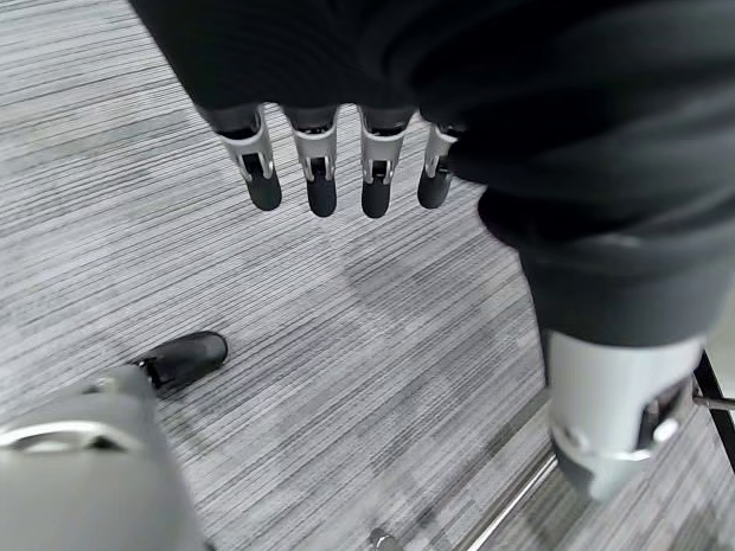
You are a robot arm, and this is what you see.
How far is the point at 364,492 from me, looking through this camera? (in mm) Approximately 647 mm.
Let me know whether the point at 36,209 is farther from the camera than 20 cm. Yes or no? Yes.
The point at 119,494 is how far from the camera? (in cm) Approximately 22.9 cm.
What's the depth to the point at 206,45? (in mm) Approximately 79 mm.
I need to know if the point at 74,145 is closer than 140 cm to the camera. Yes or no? Yes.
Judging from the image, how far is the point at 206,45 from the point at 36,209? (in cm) Approximately 64.4 cm.
